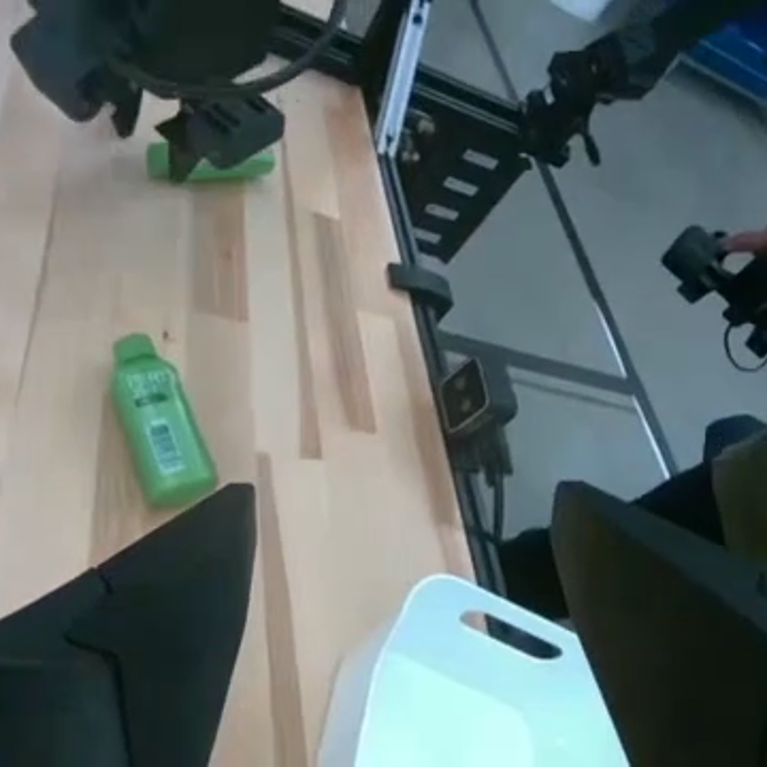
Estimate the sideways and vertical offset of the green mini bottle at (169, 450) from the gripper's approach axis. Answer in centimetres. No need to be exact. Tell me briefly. Shift 11 centimetres left and 10 centimetres down.
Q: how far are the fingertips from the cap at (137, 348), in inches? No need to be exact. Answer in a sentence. The distance from the fingertips to the cap at (137, 348) is 12 inches.
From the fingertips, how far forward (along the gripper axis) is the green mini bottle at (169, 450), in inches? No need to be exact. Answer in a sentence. The green mini bottle at (169, 450) lies ahead of the gripper tips, along the gripper axis, by 9 inches.
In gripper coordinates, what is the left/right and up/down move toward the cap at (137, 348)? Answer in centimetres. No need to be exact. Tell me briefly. Shift 13 centimetres left and 6 centimetres down.
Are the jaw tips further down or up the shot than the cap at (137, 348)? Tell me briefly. In the shot, the jaw tips appear further down.
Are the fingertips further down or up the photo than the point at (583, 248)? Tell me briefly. In the photo, the fingertips appear further down.
